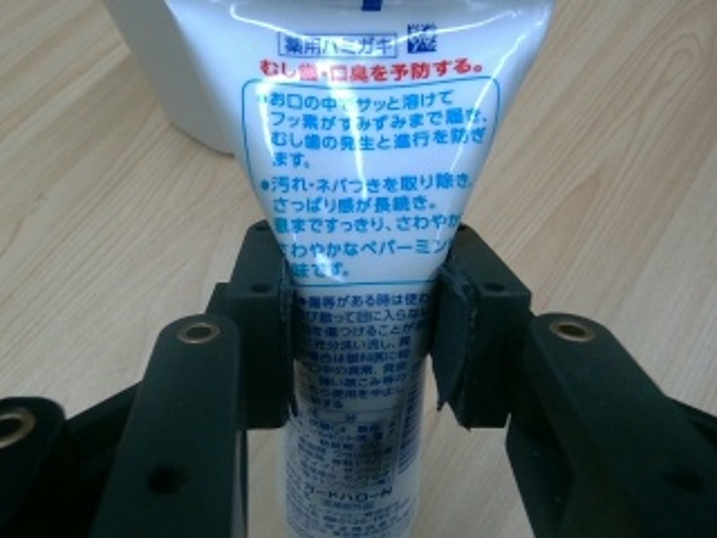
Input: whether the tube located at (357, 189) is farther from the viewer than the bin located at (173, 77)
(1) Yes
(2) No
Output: 2
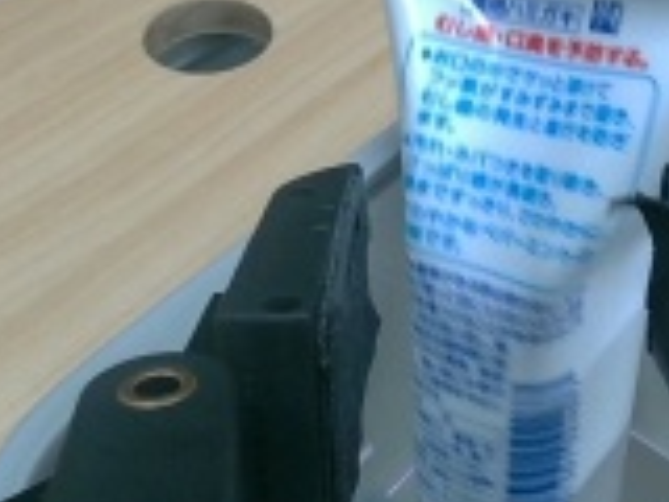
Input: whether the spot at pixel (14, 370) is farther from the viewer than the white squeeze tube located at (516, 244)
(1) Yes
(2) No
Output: 1
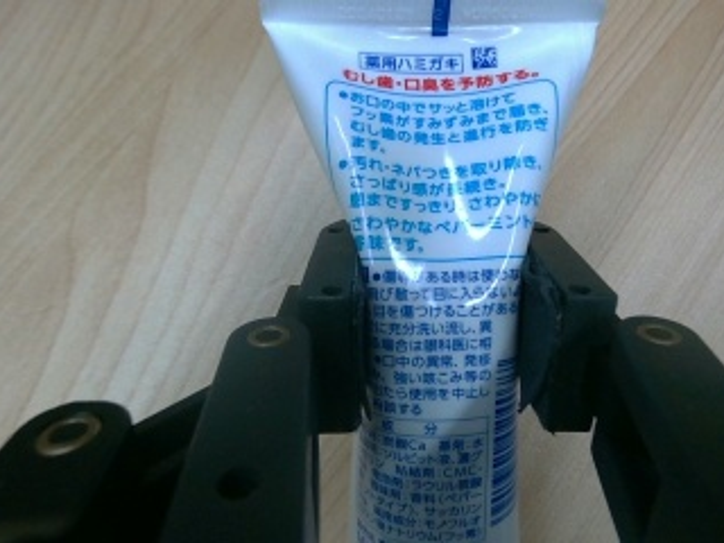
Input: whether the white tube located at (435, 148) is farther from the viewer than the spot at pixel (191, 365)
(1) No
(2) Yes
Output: 1
